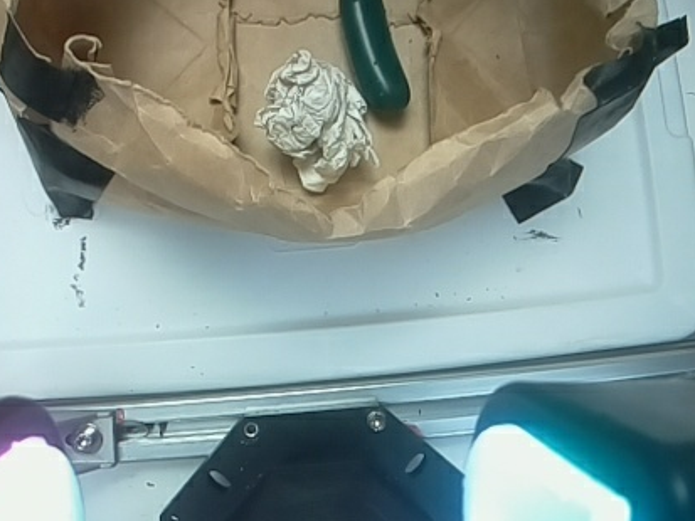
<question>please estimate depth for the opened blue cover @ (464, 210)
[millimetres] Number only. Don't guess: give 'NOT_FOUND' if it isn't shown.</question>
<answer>NOT_FOUND</answer>
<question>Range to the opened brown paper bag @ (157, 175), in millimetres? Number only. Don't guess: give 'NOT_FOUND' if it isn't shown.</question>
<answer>161</answer>
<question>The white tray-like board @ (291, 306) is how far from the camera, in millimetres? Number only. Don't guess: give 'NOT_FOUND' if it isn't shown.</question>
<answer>280</answer>
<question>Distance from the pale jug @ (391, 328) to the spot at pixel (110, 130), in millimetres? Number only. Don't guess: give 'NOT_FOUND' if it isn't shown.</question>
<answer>NOT_FOUND</answer>
